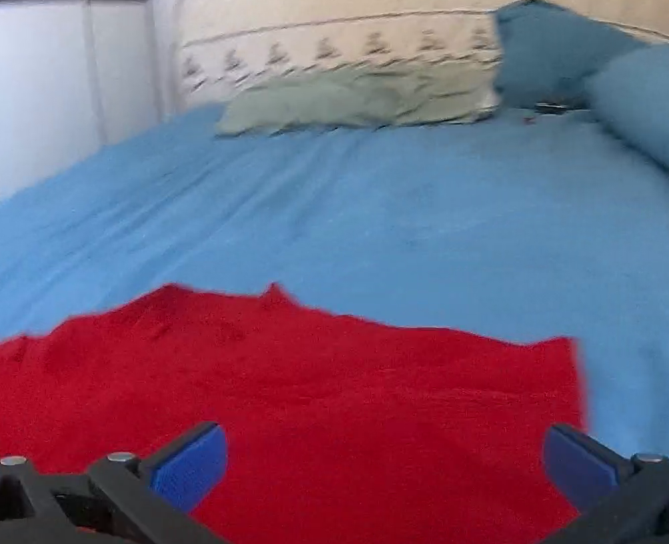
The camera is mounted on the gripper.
In camera coordinates, pixel x=468, y=302 has a depth of 344 millimeters.
The z-distance from the camera to pixel x=438, y=161 is 757 millimeters.
Seen from the camera, pixel x=513, y=228 lies at a depth of 472 millimeters.
Pixel x=15, y=203 appears at a camera distance of 789 millimeters.
